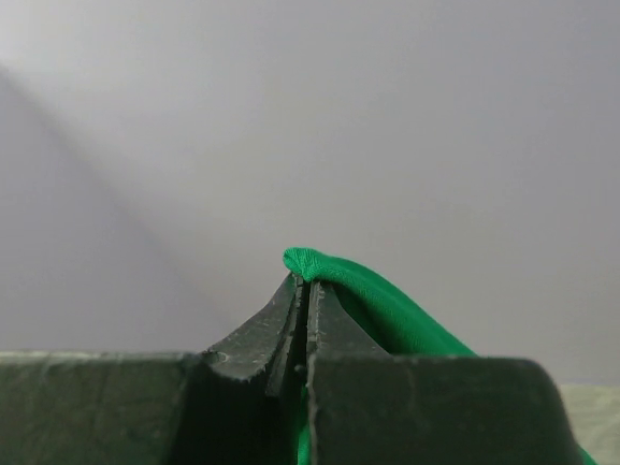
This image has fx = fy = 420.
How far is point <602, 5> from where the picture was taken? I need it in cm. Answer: 37.0 cm, roughly.
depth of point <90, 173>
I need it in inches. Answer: Approximately 31.7 in.
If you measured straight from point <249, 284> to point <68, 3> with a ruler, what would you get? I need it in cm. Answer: Around 55.3 cm, point to point.
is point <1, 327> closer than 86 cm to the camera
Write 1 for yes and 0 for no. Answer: 1
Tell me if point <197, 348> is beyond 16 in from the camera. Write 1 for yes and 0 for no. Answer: 1
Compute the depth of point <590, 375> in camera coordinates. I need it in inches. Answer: The depth is 25.7 in.
